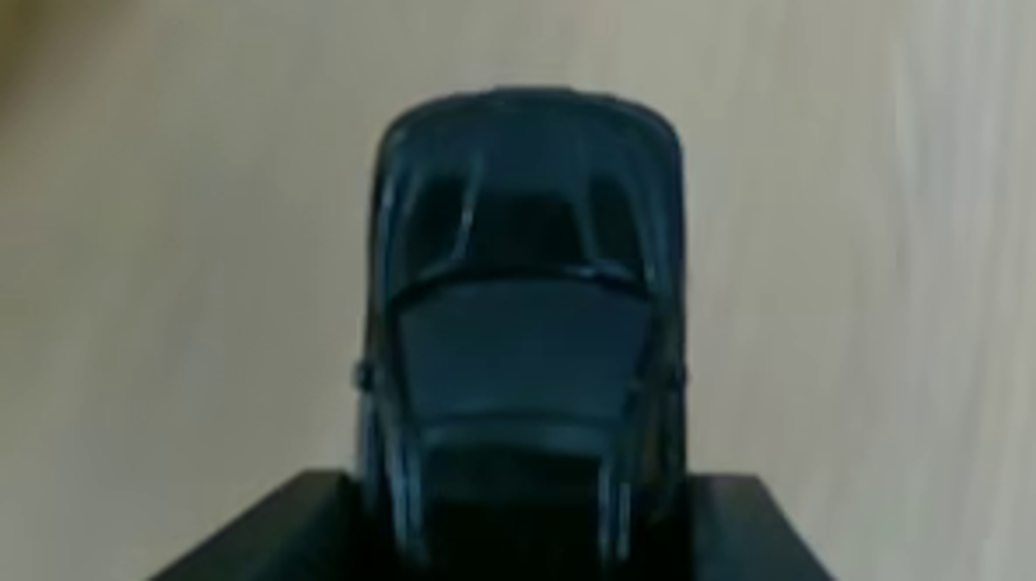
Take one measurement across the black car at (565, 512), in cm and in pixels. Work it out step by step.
Real span ≈ 2.5 cm
Edge pixels: (365, 512), (680, 512)
Span in the image = 680 − 365 = 315 px
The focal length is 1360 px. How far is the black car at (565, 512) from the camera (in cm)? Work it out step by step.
Distance from the camera = focal length × real span ÷ span in the image = 1360 × 2.5 ÷ 315 = 10.8 cm
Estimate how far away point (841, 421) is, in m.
0.220
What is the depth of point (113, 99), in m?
0.232
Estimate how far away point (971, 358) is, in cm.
22.6
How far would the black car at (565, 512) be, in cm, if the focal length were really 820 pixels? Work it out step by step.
Distance from the camera = focal length × real span ÷ span in the image = 820 × 2.5 ÷ 315 = 6.5 cm
